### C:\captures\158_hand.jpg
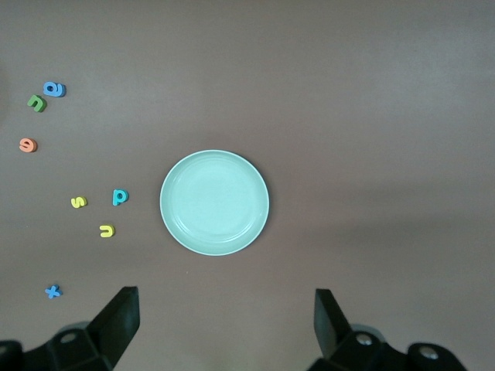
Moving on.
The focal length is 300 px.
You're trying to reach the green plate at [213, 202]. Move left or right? Horizontally, the green plate at [213, 202] is offset from the gripper to the left.
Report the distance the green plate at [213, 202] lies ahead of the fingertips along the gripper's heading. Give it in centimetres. Depth-wise, along the approach, the green plate at [213, 202] lies in front of the fingers by 40.3 centimetres.
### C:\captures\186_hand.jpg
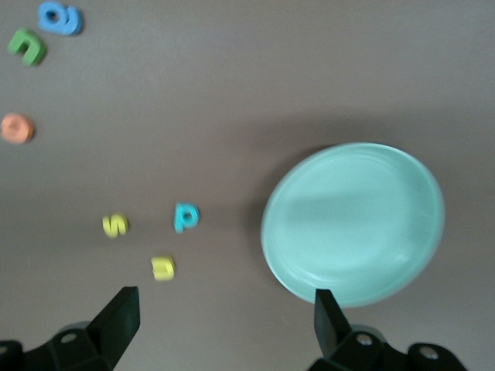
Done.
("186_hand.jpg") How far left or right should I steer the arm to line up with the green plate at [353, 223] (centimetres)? The lateral shift required before the jaws line up with the green plate at [353, 223] is 13.3 centimetres right.
